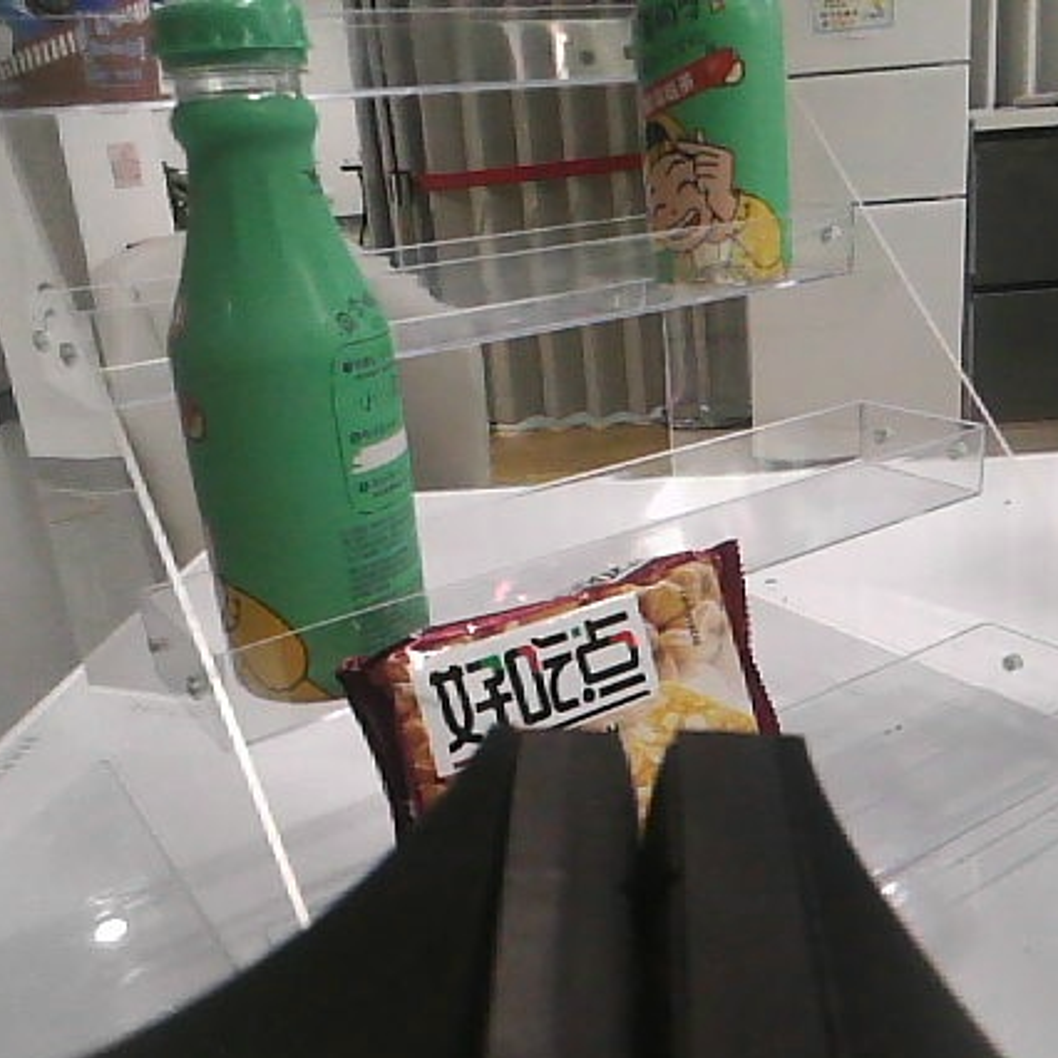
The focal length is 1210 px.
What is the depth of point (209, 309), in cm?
35.2
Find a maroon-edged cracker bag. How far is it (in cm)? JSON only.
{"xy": [560, 674], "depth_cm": 37.4}
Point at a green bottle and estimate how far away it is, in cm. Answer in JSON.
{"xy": [284, 396], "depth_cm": 35.4}
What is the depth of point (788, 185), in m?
0.55
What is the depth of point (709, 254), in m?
0.53
